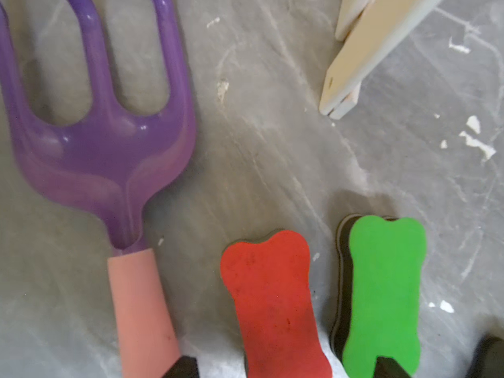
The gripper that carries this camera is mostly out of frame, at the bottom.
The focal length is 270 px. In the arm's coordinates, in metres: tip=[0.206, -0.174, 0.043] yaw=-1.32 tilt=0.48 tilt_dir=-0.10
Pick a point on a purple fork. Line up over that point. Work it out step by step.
Purple fork: at (99, 164)
Where the gripper would land: (273, 343)
Error right in the picture ≈ -0.071 m
Error up in the picture ≈ 0.073 m
Picture right, in the arm's axes = (cos(yaw), sin(yaw)) = (cos(-1.32), sin(-1.32)) = (0.248, -0.969)
Picture up, in the arm's axes = (-sin(yaw), cos(yaw)) = (0.969, 0.248)
Move = error right · picture right + error up · picture up = -0.071 · (0.248, -0.969) + 0.073 · (0.969, 0.248) = (0.053, 0.087) m
Goal = tip + move = (0.206, -0.174) + (0.053, 0.087) = (0.259, -0.087) m
Length of the move = √(0.053² + 0.087²) = 0.102 m
Lined up before the move (within 0.02 m)? 0.102 ≥ 0.02, so no
